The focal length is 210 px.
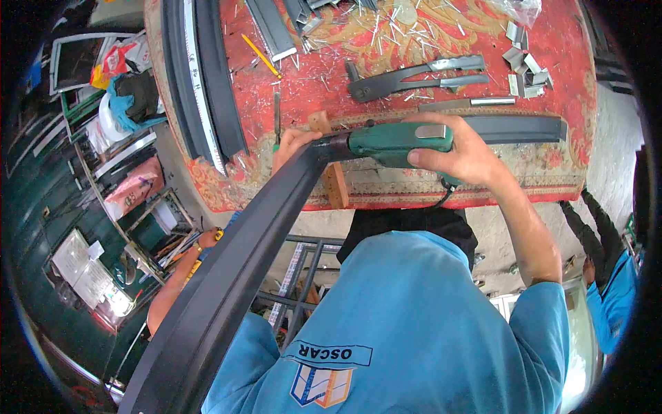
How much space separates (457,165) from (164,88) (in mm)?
731

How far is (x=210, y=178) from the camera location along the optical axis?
0.594m

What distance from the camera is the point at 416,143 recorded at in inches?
8.99

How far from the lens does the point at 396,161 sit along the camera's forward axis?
25.9cm

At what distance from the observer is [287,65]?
1.150 feet

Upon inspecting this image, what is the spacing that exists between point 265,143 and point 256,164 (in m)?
0.067

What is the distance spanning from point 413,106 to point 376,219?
371 millimetres

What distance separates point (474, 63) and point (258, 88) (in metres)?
0.424

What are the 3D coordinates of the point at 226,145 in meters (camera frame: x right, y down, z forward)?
(-0.240, -0.125, 0.450)

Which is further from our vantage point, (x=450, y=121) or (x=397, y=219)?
(x=397, y=219)

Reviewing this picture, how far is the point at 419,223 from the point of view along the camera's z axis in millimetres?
554

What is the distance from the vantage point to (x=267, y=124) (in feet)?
1.445

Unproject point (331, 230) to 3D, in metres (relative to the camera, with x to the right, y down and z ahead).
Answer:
(0.031, 0.247, 1.634)

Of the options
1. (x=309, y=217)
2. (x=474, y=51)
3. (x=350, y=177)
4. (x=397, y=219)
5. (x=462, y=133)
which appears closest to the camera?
(x=462, y=133)

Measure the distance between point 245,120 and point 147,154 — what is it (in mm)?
2171

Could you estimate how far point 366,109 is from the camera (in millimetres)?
366

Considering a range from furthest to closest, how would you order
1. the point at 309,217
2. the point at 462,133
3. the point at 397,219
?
the point at 309,217, the point at 397,219, the point at 462,133

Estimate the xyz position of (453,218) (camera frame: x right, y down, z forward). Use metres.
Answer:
(0.359, 0.058, 0.525)

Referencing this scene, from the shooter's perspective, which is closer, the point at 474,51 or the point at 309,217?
the point at 474,51

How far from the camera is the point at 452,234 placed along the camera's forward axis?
1.603 ft

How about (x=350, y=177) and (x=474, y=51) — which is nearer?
(x=474, y=51)

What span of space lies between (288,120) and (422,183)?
0.310m

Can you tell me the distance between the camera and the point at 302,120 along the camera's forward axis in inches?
16.23
